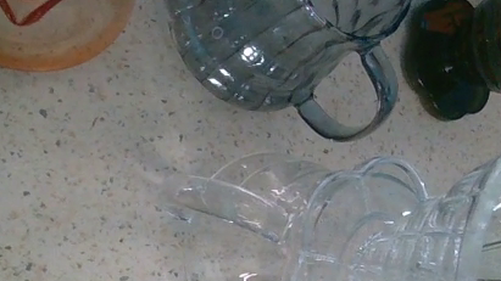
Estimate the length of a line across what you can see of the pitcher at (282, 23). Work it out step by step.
True span ≈ 11.0 cm
Opposite edges: (171, 23), (399, 23)
Apparent span = 399 − 171 = 228 px
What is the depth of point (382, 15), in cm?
22.6
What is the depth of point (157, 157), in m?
0.258
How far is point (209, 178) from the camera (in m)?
0.273
